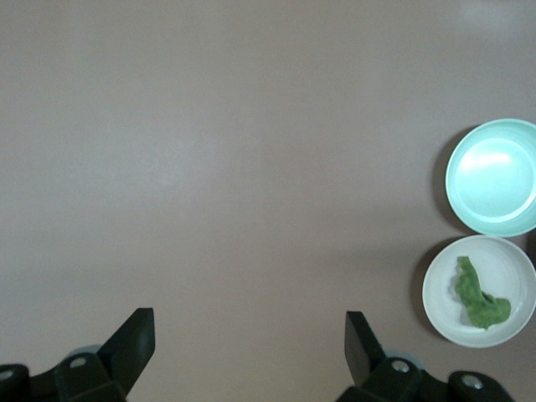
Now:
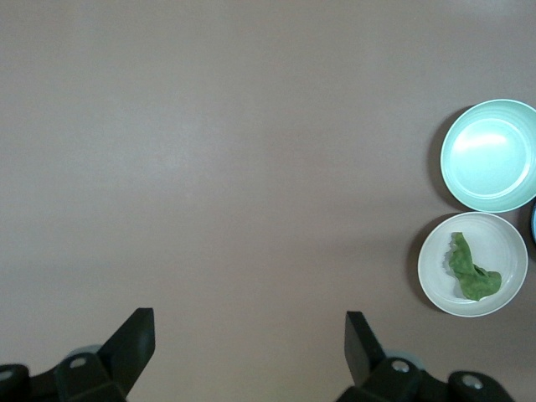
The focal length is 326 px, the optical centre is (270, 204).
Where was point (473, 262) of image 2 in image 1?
[481, 288]
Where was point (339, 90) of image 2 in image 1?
[340, 107]
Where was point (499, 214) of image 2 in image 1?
[507, 238]
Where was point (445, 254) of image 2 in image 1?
[451, 279]
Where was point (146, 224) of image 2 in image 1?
[137, 243]
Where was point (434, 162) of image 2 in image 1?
[438, 182]
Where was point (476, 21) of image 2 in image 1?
[481, 39]
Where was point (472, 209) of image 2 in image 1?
[479, 233]
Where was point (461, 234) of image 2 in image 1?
[467, 258]
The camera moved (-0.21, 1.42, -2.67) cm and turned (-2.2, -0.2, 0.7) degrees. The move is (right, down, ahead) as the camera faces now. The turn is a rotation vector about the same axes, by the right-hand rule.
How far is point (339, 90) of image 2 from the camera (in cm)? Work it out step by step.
Same point in image 1: (340, 107)
Lens distortion: small
Corrected for the turn = (340, 107) rotated by (2.2, 0.2, -0.7) degrees = (341, 92)
Disparity in x = 341 - 339 = 2 px, too small to triangulate
Estimated depth ≈ 58.4 cm
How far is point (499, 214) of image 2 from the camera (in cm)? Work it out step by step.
Same point in image 1: (507, 238)
Lens distortion: small
Corrected for the turn = (507, 238) rotated by (2.2, 0.2, -0.7) degrees = (508, 223)
Disparity in x = 508 - 499 = 9 px, too small to triangulate
Estimated depth ≈ 59.8 cm
